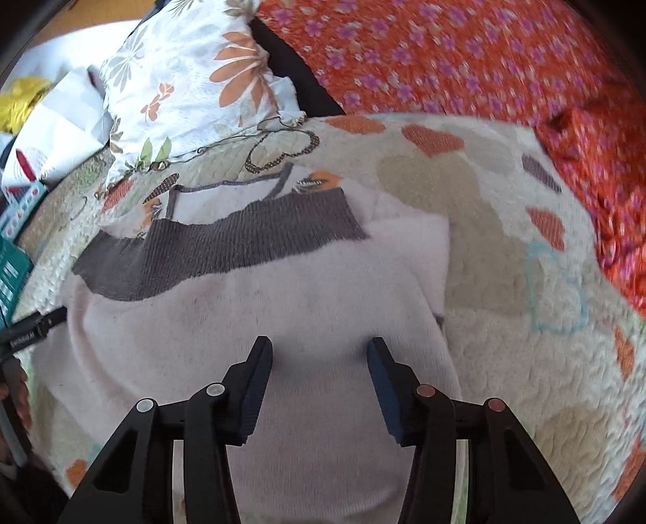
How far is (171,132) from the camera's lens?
0.315 metres

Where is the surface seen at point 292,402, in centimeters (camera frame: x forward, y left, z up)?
(11.6, 1.4, -6.5)

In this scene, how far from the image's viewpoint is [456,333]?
14.5 cm

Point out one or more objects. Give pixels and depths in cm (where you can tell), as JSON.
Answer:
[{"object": "small pale pink garment", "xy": [250, 323], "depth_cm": 14.2}, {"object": "orange flowered cloth", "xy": [485, 61]}, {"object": "grey ribbed band", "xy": [226, 246]}, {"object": "quilted bedspread", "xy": [505, 226], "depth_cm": 18.6}]

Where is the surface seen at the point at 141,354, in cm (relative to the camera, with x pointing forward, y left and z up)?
(13.3, 12.2, -5.3)

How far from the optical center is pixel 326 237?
167mm

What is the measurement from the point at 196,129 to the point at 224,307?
0.342m

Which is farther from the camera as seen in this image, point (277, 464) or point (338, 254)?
point (338, 254)

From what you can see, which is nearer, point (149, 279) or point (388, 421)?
point (388, 421)

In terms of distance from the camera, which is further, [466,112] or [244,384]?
[466,112]

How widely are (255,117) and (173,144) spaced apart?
0.509 feet

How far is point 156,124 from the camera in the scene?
0.303m

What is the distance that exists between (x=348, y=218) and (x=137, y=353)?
184 millimetres

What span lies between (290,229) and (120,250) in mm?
216

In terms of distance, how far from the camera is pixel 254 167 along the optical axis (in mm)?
281

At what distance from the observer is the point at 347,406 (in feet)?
0.369

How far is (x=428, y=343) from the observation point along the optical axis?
11.6 cm

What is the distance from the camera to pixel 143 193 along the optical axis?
320 millimetres
